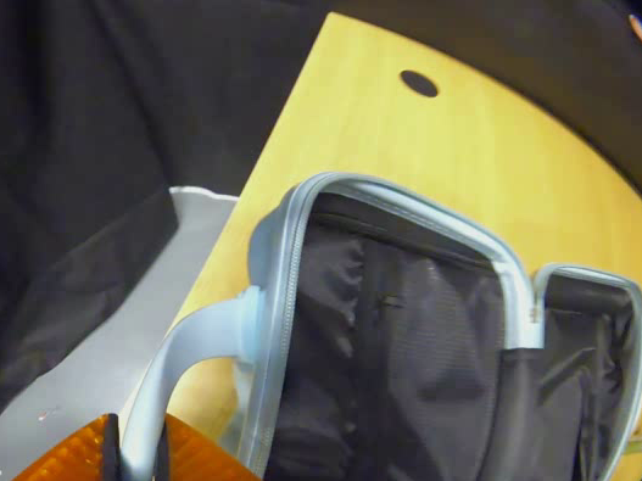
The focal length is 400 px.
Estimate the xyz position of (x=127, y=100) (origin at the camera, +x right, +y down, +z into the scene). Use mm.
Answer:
(-352, -326, 657)

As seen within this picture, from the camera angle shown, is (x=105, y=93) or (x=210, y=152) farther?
(x=210, y=152)

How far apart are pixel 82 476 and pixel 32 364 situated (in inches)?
35.54

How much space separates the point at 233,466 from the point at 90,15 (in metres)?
0.692

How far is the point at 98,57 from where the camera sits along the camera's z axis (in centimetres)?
52.6

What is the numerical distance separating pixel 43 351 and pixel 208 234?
59.0 centimetres

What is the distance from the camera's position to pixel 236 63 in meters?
0.643

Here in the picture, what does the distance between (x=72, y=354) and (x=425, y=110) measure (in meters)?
0.974

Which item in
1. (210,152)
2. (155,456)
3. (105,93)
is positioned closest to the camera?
(155,456)

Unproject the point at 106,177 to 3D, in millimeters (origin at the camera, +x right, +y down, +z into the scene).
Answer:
(-430, -158, 705)

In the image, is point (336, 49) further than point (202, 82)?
No

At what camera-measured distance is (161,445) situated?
102 millimetres

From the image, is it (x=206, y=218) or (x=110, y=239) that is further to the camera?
(x=206, y=218)

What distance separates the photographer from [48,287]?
66.9cm

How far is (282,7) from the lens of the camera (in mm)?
522

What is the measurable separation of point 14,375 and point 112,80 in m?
0.801

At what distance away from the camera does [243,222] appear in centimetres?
30.8

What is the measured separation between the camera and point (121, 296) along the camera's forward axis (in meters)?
0.889

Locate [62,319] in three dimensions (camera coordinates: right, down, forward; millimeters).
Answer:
(-582, 211, 731)

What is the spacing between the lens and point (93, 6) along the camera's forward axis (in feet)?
1.489

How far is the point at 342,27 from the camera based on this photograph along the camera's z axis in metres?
0.506

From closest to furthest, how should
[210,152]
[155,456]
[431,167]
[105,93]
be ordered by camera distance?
1. [155,456]
2. [431,167]
3. [105,93]
4. [210,152]

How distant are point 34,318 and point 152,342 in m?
0.318
